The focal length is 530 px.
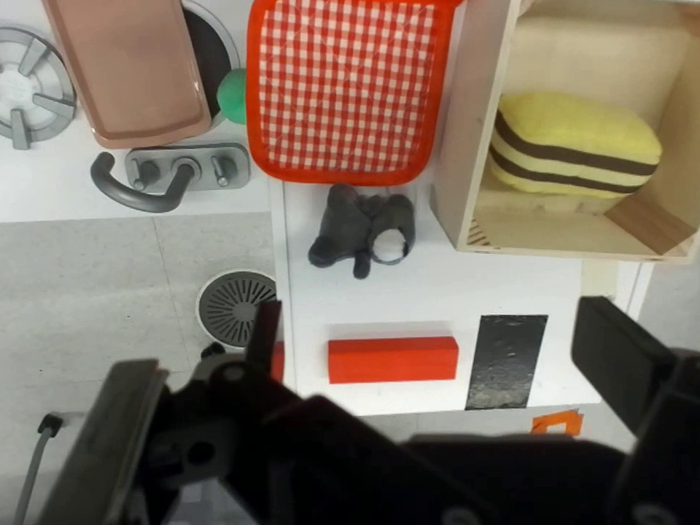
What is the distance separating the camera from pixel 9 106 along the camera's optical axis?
0.63 metres

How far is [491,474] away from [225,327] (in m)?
1.28

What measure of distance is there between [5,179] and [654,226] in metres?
0.73

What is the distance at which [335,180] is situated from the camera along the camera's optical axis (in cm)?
31.5

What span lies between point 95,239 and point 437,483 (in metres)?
1.30

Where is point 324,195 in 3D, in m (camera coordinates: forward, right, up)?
(0.326, -0.016, 0.041)

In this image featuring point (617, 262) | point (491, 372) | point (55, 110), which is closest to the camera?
point (617, 262)

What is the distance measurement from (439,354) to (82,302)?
118.3 cm

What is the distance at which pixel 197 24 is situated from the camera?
61.2 centimetres

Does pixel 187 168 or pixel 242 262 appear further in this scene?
pixel 242 262

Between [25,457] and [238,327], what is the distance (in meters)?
0.82

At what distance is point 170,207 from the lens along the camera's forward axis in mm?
579

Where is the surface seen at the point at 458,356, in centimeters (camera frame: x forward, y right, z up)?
(39.0, 7.8, -6.8)

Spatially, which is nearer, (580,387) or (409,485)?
(409,485)

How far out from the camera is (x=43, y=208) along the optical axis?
70.5 centimetres

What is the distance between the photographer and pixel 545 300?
0.37 m

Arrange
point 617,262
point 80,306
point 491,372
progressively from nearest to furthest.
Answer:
point 617,262
point 491,372
point 80,306

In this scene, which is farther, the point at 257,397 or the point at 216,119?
the point at 216,119

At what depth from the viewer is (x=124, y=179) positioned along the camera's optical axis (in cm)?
67.7

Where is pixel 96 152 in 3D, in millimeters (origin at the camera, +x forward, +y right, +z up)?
(675, -324, 142)

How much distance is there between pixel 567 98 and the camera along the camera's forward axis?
0.925ft

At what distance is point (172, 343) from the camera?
1.38 m

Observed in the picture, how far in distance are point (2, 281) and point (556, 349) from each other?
1.31 meters
